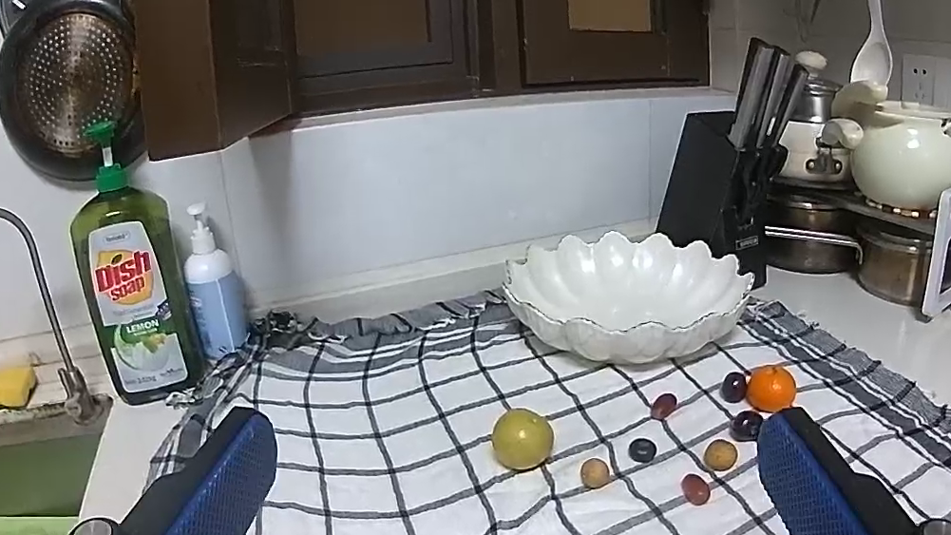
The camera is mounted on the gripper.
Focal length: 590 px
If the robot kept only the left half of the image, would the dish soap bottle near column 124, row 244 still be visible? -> yes
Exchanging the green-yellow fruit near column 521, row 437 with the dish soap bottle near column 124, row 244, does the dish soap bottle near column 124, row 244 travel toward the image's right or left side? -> right
